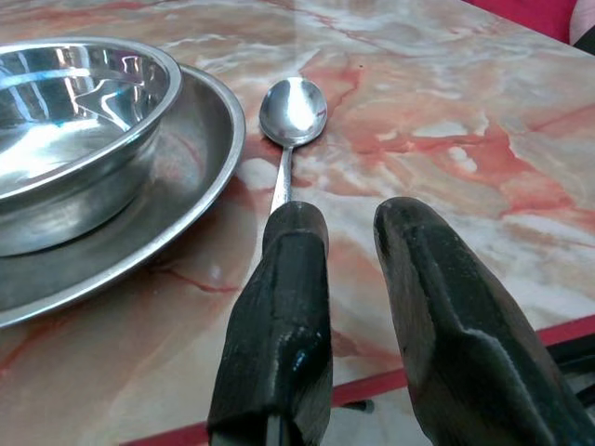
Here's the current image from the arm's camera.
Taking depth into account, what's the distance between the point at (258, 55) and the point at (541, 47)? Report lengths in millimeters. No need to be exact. Around 253 millimeters
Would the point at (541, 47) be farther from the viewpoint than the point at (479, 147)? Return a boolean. True
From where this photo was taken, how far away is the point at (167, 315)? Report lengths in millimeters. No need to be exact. Around 139 millimeters
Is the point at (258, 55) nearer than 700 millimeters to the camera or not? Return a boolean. True
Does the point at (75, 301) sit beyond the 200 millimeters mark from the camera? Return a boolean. False
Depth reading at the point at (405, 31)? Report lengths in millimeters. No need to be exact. Around 377 millimeters
